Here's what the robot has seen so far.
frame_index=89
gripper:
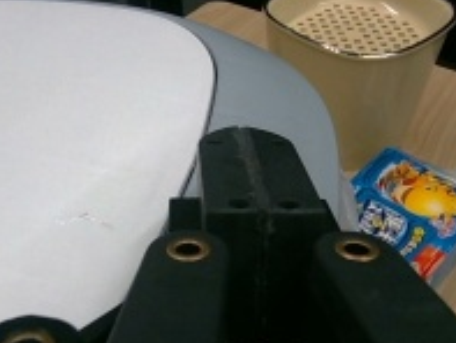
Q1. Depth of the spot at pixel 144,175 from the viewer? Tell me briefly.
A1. The camera is 11 cm from the spot at pixel 144,175.

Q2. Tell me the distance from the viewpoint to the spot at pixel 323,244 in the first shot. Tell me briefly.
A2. I'd say 8 cm.

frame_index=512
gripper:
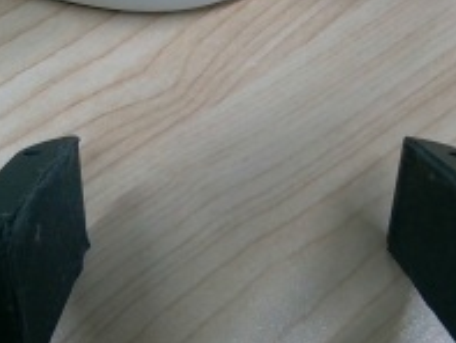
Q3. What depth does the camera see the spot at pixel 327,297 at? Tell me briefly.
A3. The spot at pixel 327,297 sits about 10 cm away.

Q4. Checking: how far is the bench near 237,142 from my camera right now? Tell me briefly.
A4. 12 cm.

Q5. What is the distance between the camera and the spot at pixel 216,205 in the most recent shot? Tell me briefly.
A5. About 11 cm from the camera.

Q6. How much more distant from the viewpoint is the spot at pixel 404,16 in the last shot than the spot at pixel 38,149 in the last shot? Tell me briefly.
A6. Something like 5 cm.

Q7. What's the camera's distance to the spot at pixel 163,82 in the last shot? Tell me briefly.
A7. Approximately 12 cm.

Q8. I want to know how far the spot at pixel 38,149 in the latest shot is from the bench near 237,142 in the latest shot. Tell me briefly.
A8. 5 cm or so.

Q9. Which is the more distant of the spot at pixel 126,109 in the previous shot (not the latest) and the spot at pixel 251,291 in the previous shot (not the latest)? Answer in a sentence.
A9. The spot at pixel 126,109 in the previous shot (not the latest) is further away.

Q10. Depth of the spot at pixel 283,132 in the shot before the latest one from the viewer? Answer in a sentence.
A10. The camera is 13 cm from the spot at pixel 283,132 in the shot before the latest one.

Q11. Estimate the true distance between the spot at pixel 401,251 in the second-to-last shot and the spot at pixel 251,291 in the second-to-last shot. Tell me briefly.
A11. I get 30 cm.

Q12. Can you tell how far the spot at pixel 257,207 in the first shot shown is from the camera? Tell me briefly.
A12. About 9 cm.

